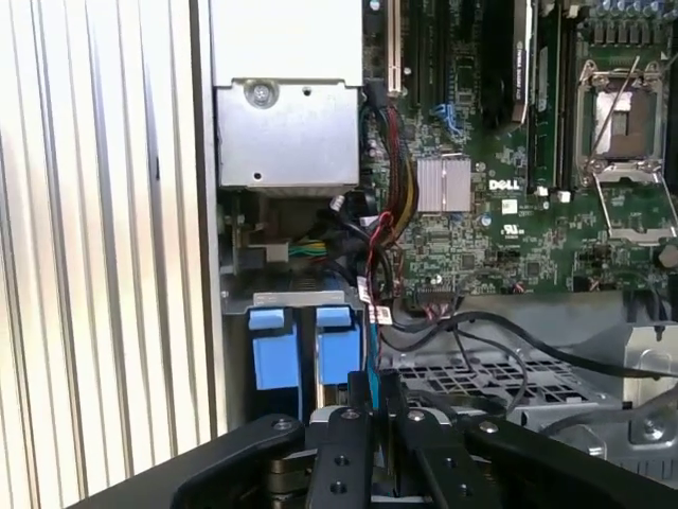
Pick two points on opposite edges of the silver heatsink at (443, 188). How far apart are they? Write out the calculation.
Physical span ≈ 4.3 cm
Edge pixels: (443, 158), (443, 212)
Span in pixels = 212 - 158 = 54 px
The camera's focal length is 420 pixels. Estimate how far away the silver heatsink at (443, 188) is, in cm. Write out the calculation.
Depth = focal length × physical span / span in pixels = 420 × 4.3 / 54 = 33.4 cm
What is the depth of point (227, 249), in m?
0.211
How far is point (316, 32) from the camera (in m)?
0.182
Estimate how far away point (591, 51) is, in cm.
34.0
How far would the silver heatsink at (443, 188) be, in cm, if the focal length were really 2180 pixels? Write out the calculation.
Depth = focal length × physical span / span in pixels = 2180 × 4.3 / 54 = 173.6 cm
